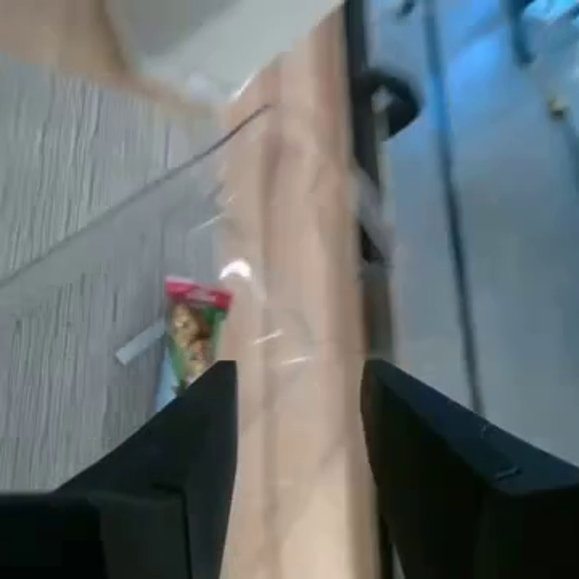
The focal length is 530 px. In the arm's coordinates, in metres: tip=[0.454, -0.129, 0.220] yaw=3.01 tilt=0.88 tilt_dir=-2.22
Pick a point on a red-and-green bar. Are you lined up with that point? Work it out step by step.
Red-and-green bar: pixel (193, 328)
Spot straight below the gripper: (63, 450)
Offset right in the picture ≈ 0.063 m
Offset up in the picture ≈ 0.074 m
Picture right, in the arm's axes = (cos(yaw), sin(yaw)) = (cos(3.01), sin(3.01)) = (-0.991, 0.131)
Picture up, in the arm's axes = (-sin(yaw), cos(yaw)) = (-0.131, -0.991)
Move = offset right * picture right + offset up * picture up = 0.063 * (-0.991, 0.131) + 0.074 * (-0.131, -0.991) = (-0.072, -0.065) m
Goal = tip + move = (0.454, -0.129) + (-0.072, -0.065) = (0.382, -0.194) m
Length of the move = sqrt((-0.072)^2 + (-0.065)^2) = 0.097 m
Lined up (within 0.02 m)? 0.097 >= 0.02, so no
